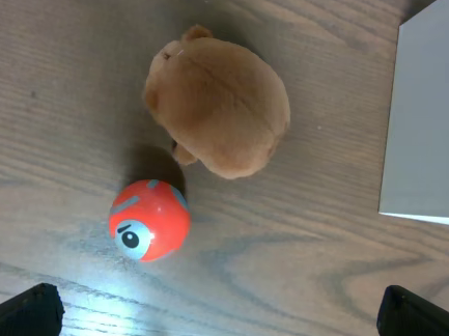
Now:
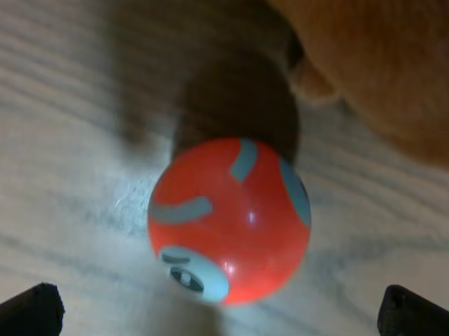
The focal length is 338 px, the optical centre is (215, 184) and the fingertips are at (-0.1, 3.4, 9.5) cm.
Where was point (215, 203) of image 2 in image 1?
[141, 198]
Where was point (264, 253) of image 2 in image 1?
[167, 225]
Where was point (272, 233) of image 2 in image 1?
[170, 216]
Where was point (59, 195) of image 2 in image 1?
[51, 232]
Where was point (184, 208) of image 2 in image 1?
[127, 203]
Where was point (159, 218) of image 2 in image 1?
[115, 212]
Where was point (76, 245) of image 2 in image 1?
[59, 266]
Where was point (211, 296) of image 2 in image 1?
[142, 246]
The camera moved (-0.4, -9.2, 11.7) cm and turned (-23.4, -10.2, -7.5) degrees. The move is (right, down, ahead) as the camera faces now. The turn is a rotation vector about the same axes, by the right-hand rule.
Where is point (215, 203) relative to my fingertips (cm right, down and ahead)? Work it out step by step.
Same point in image 1: (141, 198)
Lens distortion: small
Corrected for the turn = (141, 198) rotated by (23.4, 10.2, 7.5) degrees = (208, 49)
Parallax in y = 49 - 203 = -154 px
Pixels from centre = 49 - 184 = -135 px
Depth = (focal length × move down - pixels from centre × move ahead) / parallax = (338 × (-9.2) - (-135) × 11.7) / (-154) = (-3109.6 - (-1579.5)) / (-154) = -1530.1 / (-154) = 9.9 cm
Right of the camera = (x - centre x) × depth / focal length = (215 - 215) × 9.9 / 338 = 0.0 cm
Down from the camera = (y - centre y) × depth / focal length = (203 - 184) × 9.9 / 338 = 0.6 cm
From the fingertips = (right, down, depth) - fingertips = (0.0, 0.6, 9.9) - (-0.1, 3.4, 9.5) = (0.1, -2.8, 0.4) cm
Between the fingers? no
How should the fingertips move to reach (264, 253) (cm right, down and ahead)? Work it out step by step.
Same point in image 1: (167, 225)
Lens distortion: small
Corrected for the turn = (167, 225) rotated by (23.4, 10.2, 7.5) degrees = (232, 81)
Parallax in y = 81 - 253 = -172 px
Pixels from centre = 81 - 184 = -103 px
Depth = (focal length × move down - pixels from centre × move ahead) / parallax = (338 × (-9.2) - (-103) × 11.7) / (-172) = (-3109.6 - (-1205.1)) / (-172) = -1904.5 / (-172) = 11.1 cm
Right of the camera = (x - centre x) × depth / focal length = (264 - 215) × 11.1 / 338 = 1.6 cm
Down from the camera = (y - centre y) × depth / focal length = (253 - 184) × 11.1 / 338 = 2.3 cm
From the fingertips = (right, down, depth) - fingertips = (1.6, 2.3, 11.1) - (-0.1, 3.4, 9.5) = (1.7, -1.1, 1.6) cm
Between the fingers? no
